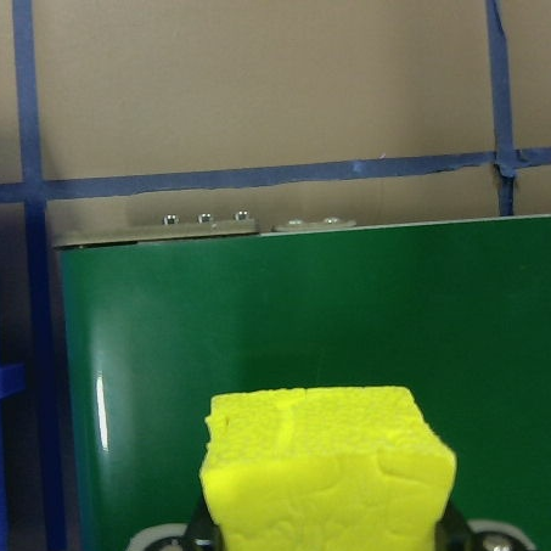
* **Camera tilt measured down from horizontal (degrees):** 87
